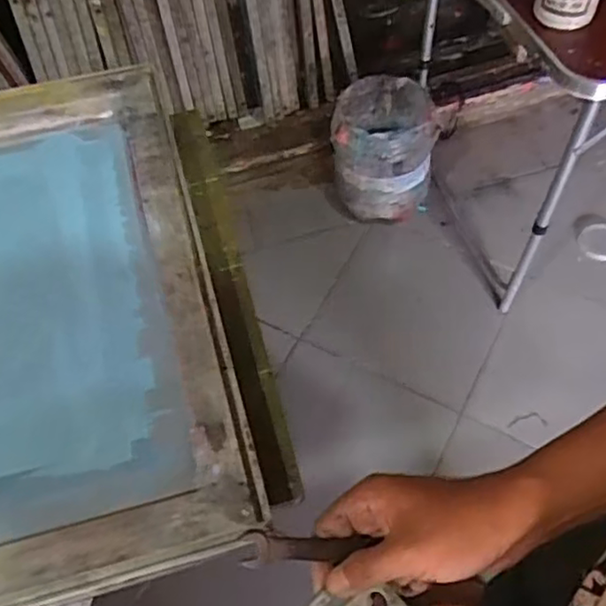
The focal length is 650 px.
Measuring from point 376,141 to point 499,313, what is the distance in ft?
1.647

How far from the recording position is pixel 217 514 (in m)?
0.415

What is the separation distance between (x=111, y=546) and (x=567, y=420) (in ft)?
3.991

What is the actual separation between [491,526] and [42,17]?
1351 mm

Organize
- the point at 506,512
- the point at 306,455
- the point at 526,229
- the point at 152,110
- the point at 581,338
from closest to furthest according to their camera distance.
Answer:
the point at 506,512 < the point at 152,110 < the point at 306,455 < the point at 581,338 < the point at 526,229

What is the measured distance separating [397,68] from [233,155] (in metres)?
0.627

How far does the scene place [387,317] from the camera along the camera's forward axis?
1556 millimetres

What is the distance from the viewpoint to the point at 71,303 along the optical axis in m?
0.541

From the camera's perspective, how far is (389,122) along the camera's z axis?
1621 millimetres

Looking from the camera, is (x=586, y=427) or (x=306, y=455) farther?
(x=306, y=455)

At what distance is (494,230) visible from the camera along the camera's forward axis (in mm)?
1696

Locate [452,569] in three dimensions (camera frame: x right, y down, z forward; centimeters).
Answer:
(8.2, 14.7, 36.8)

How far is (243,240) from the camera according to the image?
1729mm

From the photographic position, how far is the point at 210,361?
1.559 ft

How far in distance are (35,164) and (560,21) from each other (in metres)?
0.818

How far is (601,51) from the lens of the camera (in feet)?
3.249

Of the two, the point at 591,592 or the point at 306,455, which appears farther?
the point at 306,455

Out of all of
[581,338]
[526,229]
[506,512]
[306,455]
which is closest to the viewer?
[506,512]

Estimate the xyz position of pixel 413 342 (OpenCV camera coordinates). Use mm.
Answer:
(256, 91, 1529)

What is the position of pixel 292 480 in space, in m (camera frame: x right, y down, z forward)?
(-0.008, 0.122, 0.455)

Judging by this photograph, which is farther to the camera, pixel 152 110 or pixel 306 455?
pixel 306 455

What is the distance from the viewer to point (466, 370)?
4.916ft

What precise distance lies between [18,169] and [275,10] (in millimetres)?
1016
